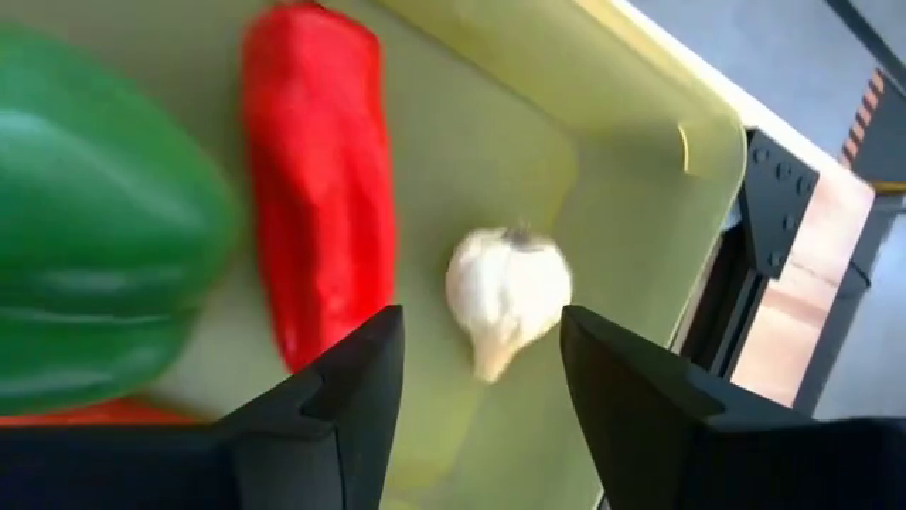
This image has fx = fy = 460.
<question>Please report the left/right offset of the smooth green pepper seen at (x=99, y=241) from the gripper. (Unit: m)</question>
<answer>left: 0.072 m</answer>
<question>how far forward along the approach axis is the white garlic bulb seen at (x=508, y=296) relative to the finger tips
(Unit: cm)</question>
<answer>approx. 5.8 cm</answer>
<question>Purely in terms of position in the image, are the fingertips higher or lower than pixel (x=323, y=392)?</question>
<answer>higher</answer>
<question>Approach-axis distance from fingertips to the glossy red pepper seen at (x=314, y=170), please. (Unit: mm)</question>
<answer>approx. 29 mm</answer>
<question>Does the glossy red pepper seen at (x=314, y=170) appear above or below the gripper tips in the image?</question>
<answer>above</answer>
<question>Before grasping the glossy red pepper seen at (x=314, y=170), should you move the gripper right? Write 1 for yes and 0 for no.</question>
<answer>0</answer>
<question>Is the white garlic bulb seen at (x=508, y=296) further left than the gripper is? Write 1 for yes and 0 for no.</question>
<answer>0</answer>
